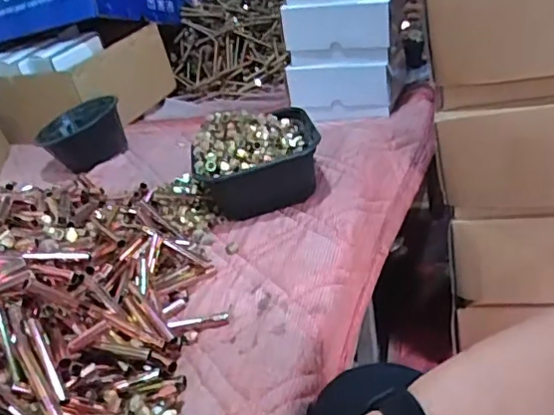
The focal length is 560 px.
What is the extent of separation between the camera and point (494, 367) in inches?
12.52

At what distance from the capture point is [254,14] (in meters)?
1.331

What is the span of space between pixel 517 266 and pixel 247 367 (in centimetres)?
53.6

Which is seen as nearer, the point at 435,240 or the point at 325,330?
the point at 325,330

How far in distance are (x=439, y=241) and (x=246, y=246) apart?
0.624 m

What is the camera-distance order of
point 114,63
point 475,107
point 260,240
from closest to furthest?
point 260,240 < point 475,107 < point 114,63

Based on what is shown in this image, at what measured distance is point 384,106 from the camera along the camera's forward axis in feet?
3.002

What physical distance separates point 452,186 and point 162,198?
0.411 metres

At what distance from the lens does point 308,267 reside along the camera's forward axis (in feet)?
1.967

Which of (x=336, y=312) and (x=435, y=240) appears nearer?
(x=336, y=312)

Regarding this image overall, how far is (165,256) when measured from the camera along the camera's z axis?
2.077ft

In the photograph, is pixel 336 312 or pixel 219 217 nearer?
pixel 336 312

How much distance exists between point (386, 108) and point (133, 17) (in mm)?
559

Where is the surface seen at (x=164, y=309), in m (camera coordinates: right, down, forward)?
(-0.119, 0.108, 0.589)

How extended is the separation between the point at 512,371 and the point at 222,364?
0.898 ft

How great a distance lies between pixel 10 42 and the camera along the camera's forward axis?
117.6 centimetres

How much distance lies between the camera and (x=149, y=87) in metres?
1.184

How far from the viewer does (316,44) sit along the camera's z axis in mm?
910

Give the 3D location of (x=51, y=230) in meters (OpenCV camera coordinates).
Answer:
(-0.232, 0.024, 0.572)

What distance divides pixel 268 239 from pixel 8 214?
11.34 inches

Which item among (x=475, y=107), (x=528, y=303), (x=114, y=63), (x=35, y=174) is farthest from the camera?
(x=114, y=63)

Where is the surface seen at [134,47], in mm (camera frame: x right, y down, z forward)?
(-294, -329, 1156)

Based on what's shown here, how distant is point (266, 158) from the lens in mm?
705
